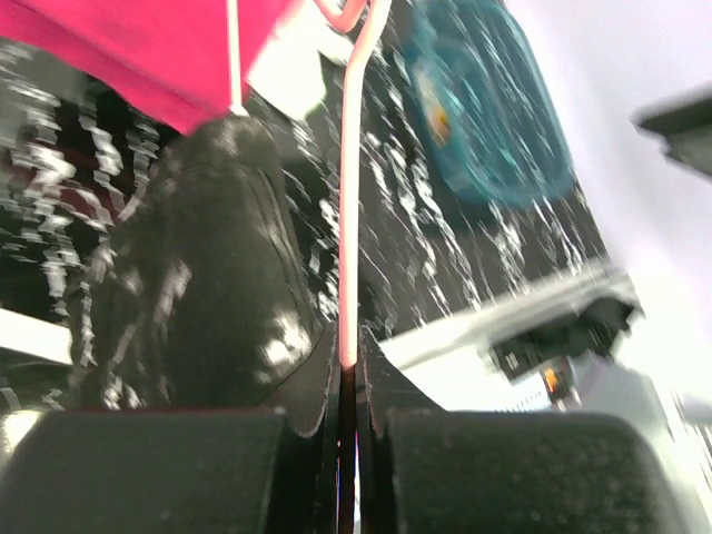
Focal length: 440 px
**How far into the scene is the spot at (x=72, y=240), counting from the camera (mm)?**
Its depth is about 430 mm.

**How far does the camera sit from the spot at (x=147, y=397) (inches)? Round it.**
7 in, roughly.

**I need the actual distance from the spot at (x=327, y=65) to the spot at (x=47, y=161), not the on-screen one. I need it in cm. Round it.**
About 39 cm, straight-line.

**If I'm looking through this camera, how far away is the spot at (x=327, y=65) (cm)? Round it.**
63 cm from the camera.

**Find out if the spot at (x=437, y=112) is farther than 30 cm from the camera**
Yes.

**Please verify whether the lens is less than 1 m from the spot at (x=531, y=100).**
Yes.

